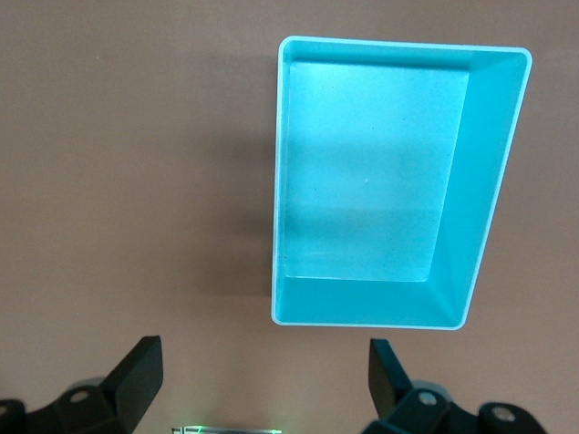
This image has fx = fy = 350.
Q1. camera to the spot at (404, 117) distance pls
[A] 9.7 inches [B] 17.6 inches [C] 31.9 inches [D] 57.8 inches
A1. [B]

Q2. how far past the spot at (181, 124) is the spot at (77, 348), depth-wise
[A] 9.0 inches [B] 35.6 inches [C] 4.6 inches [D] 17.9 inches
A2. [C]

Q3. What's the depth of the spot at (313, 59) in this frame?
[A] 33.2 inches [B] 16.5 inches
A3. [B]

